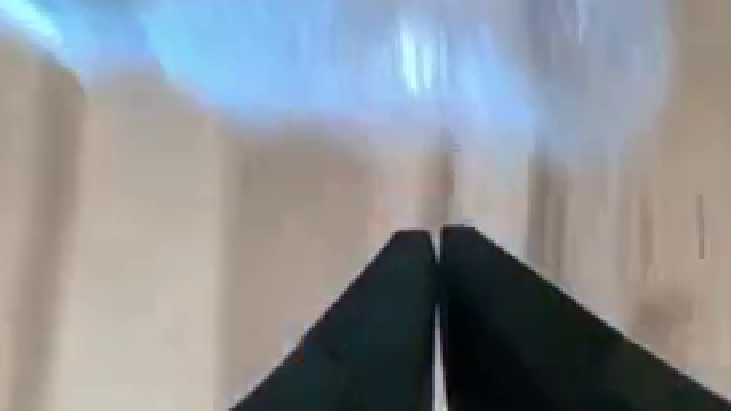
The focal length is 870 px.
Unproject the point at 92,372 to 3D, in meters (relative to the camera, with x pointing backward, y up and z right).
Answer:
(-0.238, -0.044, -0.073)

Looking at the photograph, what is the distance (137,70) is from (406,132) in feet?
0.259

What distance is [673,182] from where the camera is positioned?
0.279m

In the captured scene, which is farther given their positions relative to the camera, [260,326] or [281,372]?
[260,326]

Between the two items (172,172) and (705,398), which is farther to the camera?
(172,172)

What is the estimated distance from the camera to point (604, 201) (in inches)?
10.78

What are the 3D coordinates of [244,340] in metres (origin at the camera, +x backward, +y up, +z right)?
(-0.248, -0.037, -0.034)

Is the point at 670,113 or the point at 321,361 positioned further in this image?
the point at 670,113

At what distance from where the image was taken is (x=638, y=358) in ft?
0.237

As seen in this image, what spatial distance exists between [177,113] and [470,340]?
0.545ft

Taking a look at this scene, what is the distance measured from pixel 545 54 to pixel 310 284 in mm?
99

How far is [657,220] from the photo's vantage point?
0.915 ft

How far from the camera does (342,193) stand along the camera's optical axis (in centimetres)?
25.2

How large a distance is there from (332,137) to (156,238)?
57 mm

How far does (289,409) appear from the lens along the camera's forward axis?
63mm

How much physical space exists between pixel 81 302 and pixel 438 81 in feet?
0.387

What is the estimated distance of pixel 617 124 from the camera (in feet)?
0.894

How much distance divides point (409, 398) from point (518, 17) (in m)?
0.212

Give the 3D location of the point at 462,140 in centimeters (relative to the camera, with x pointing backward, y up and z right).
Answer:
(-26.1, 2.0, 2.9)

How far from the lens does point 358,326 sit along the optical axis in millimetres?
77

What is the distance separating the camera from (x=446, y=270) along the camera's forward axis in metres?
0.092
